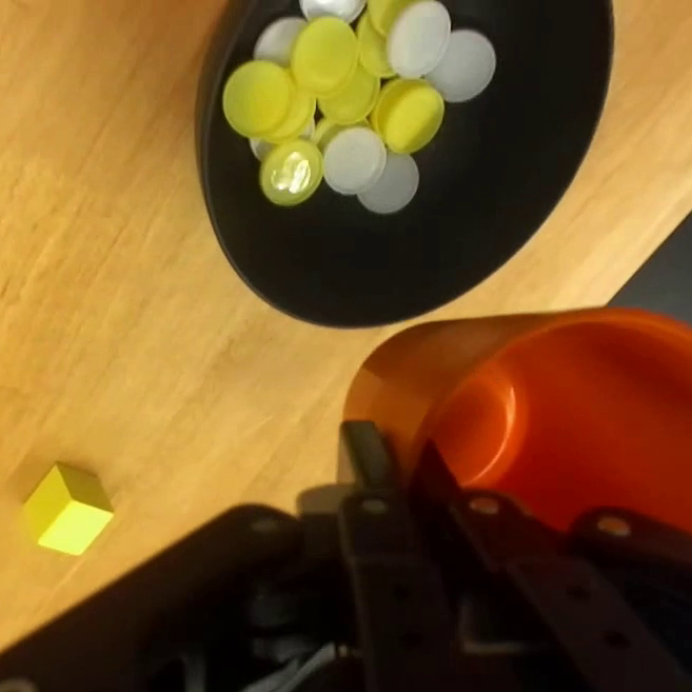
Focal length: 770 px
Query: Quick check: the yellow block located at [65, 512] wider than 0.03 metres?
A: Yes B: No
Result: A: Yes
